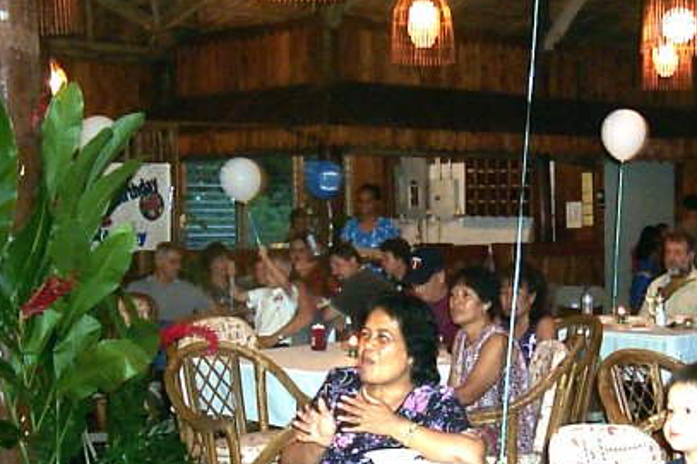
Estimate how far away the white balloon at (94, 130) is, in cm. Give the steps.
Endpoints: (79, 145), (113, 120)
Physical size ≈ 25.2 cm
Size in the image = sqrt((113 - 79)^2 + (145 - 120)^2) = 42 px
Focal length ≈ 1300 px
Depth = focal length * physical size / size in the image = 1300 * 25.2 / 42 = 780.0 cm
